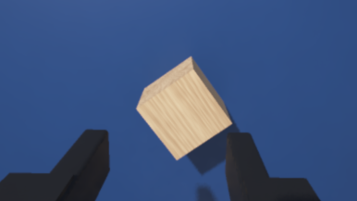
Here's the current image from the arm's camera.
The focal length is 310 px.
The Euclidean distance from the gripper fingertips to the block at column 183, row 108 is 8 centimeters.
